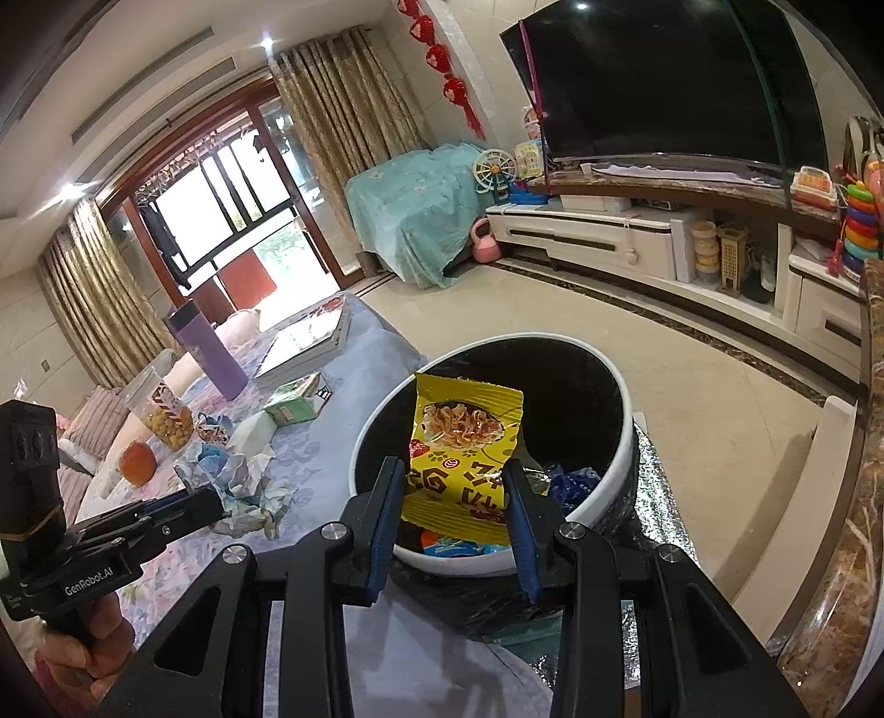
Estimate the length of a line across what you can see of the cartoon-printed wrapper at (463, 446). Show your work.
Physical span ≈ 6.3 cm
Edge pixels: (454, 538), (470, 380)
Span in the image = √((470 - 454)² + (538 - 380)²) = 159 px
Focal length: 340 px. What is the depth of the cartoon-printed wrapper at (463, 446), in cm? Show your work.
Depth = focal length · physical span / span in the image = 340 · 6.3 / 159 = 13.5 cm
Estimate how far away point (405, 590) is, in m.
0.177
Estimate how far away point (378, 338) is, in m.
0.452
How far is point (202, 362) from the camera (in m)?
0.474
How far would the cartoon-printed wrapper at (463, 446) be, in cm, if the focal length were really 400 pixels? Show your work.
Depth = focal length · physical span / span in the image = 400 · 6.3 / 159 = 15.8 cm
